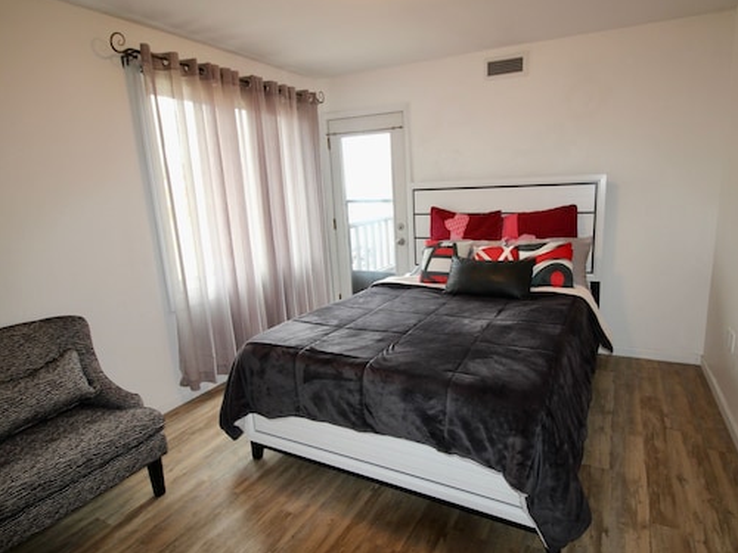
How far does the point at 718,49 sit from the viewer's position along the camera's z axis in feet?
9.09

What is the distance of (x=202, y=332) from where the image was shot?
10.3 ft

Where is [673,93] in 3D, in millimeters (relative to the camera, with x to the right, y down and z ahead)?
(2156, -1291, 2939)

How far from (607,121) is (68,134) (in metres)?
3.52

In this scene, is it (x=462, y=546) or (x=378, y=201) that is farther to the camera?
(x=378, y=201)

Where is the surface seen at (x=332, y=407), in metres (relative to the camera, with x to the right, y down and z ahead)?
(-0.16, 0.60, 1.98)

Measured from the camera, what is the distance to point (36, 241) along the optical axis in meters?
2.42

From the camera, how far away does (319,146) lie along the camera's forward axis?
167 inches

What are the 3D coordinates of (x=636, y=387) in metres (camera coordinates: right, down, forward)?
(1.86, 0.77, 2.87)

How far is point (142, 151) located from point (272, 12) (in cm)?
118

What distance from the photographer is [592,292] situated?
333cm

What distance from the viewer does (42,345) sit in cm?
227

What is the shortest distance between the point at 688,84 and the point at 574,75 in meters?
0.76

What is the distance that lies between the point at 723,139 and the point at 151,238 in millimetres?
3914

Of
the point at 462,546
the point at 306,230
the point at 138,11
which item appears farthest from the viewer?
the point at 306,230

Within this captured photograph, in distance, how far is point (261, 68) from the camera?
3745 mm

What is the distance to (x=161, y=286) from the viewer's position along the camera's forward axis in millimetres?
3004

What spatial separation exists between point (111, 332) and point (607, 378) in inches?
131

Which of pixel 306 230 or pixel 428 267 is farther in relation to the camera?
pixel 306 230

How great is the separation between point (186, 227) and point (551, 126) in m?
2.83

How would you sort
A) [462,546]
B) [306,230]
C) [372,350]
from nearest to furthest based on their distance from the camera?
[462,546], [372,350], [306,230]

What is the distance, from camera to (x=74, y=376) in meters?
2.19
